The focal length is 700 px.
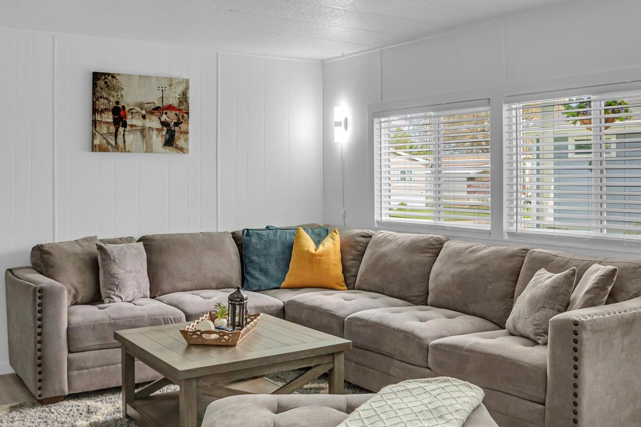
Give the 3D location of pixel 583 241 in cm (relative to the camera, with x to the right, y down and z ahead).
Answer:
(152, 16, 402)

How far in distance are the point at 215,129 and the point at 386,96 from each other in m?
1.39

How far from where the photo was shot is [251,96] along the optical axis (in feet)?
19.1

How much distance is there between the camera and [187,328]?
344 centimetres

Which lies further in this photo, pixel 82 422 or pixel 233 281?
pixel 233 281

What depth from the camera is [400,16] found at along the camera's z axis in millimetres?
4422

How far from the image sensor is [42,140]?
492 centimetres

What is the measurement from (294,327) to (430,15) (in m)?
2.12

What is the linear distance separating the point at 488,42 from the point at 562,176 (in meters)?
1.04

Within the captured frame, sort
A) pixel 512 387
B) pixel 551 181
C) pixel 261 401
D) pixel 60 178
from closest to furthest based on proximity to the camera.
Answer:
pixel 261 401, pixel 512 387, pixel 551 181, pixel 60 178

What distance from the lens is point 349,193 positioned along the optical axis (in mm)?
5914

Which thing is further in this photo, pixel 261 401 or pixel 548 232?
pixel 548 232

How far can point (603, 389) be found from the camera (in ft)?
9.92

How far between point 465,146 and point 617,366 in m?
2.09

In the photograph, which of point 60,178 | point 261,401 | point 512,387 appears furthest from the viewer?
point 60,178

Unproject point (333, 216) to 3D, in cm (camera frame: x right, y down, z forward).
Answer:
(11, 3, 615)

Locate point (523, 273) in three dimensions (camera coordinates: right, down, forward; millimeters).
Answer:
(1142, 340, 3930)

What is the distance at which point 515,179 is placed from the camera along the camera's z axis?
14.6ft

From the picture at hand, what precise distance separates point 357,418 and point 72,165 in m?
3.52

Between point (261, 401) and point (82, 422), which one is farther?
point (82, 422)

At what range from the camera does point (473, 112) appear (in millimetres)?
4716

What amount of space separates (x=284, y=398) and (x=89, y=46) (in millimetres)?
3431

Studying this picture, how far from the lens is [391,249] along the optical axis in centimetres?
492
